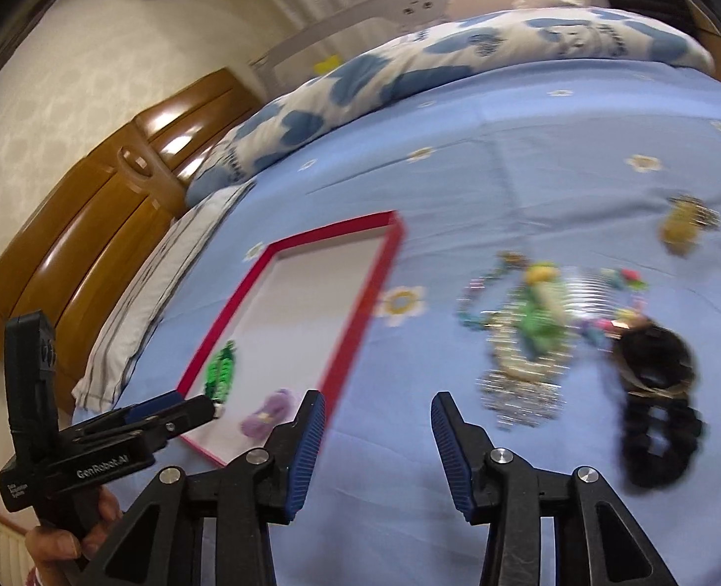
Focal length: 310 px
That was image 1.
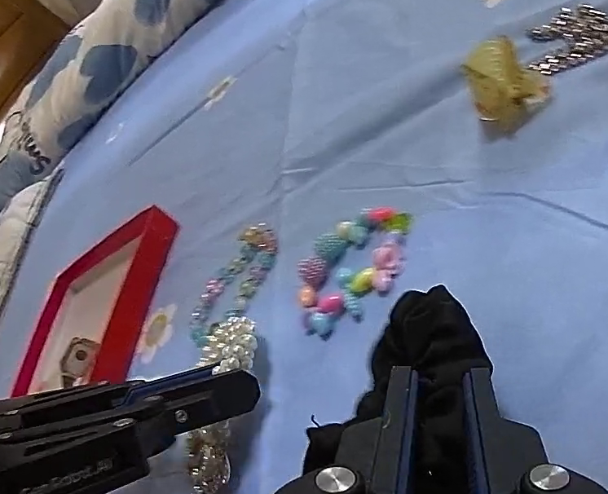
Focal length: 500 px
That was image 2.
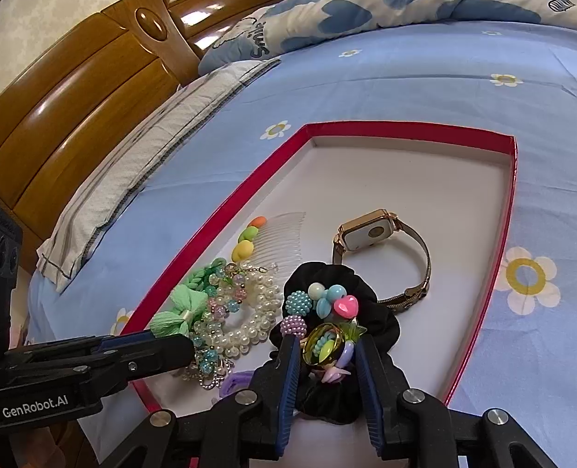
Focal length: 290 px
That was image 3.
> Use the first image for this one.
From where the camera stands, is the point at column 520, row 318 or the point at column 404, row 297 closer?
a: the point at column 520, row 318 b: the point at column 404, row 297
a: the point at column 520, row 318
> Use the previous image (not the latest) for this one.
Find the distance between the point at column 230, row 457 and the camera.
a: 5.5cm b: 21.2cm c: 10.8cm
b: 21.2cm
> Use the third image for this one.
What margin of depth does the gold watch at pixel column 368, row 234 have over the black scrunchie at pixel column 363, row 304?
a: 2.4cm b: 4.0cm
b: 4.0cm
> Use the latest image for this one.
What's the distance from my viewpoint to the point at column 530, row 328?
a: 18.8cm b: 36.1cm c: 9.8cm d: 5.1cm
c: 9.8cm
